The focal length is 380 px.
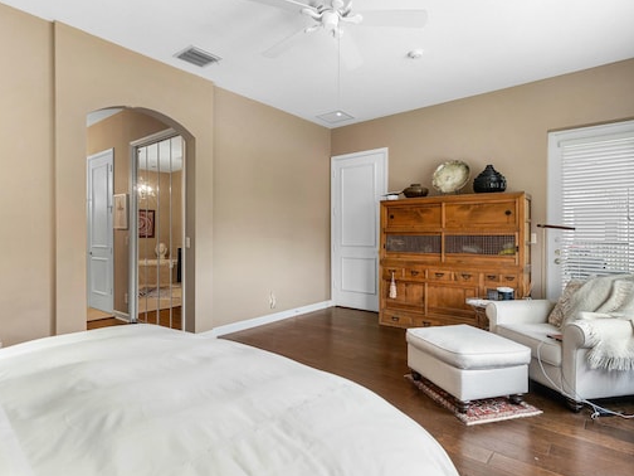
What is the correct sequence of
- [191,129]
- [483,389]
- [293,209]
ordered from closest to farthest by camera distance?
1. [483,389]
2. [191,129]
3. [293,209]

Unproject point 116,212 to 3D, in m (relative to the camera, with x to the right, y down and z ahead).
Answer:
(-2.65, -0.34, 4.95)

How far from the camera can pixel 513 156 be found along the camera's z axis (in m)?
4.25

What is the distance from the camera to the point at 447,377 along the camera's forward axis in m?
2.55

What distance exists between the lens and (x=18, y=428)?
891 millimetres

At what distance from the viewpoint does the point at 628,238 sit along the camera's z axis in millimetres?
3607

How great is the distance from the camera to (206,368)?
4.23ft

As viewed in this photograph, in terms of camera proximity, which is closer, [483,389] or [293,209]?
[483,389]

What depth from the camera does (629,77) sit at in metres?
3.55

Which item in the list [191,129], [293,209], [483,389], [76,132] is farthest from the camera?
[293,209]

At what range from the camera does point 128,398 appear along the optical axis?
3.36 feet

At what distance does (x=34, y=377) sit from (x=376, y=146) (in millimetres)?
4901

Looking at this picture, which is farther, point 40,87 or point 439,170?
point 439,170

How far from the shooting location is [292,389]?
114cm

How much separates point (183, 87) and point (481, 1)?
9.08ft

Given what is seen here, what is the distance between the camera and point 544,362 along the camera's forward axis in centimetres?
267

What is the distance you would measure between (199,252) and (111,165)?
2164 millimetres

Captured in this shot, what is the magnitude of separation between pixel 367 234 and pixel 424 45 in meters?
2.78

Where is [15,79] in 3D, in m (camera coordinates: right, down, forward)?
(-2.22, -1.17, 2.75)

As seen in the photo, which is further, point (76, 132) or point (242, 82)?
point (242, 82)

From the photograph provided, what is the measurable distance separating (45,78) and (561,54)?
14.4ft

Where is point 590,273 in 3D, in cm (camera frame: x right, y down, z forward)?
(275, 36, 382)

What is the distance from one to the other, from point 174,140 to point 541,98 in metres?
4.10
